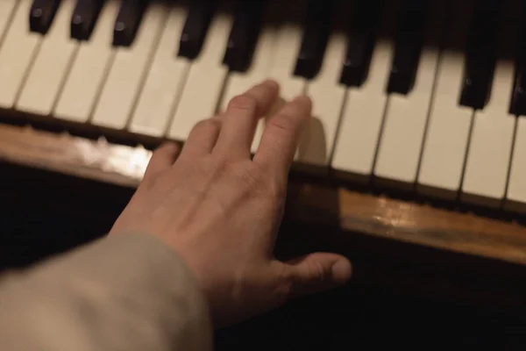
How far does the piano key seen at 325,104 lie from the point of view of this shot?
(1) 64.8 cm (2) 137.3 cm
1

